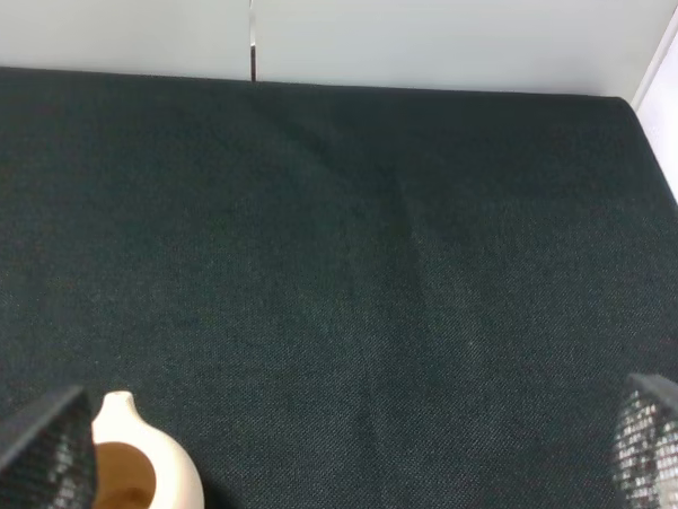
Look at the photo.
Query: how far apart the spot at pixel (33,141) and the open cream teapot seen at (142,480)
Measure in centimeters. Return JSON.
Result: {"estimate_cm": 33.1}
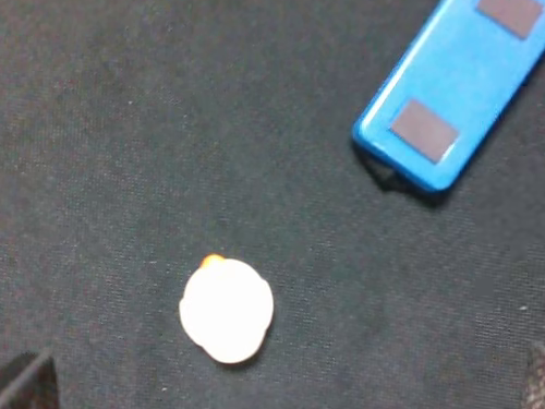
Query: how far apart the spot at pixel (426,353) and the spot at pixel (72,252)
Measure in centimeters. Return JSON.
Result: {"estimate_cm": 19.0}
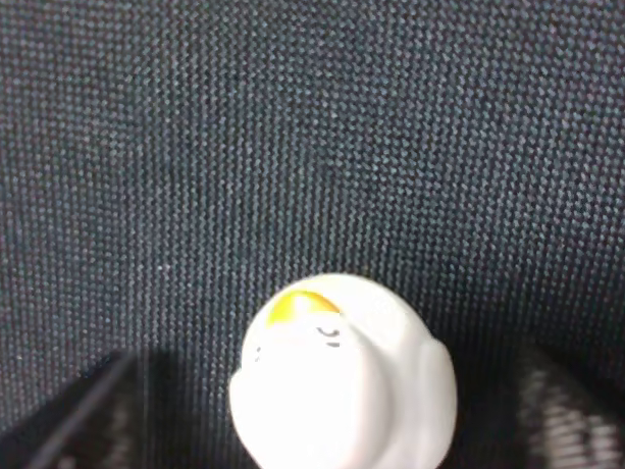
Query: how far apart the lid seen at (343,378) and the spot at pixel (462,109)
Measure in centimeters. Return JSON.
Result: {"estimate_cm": 5.6}
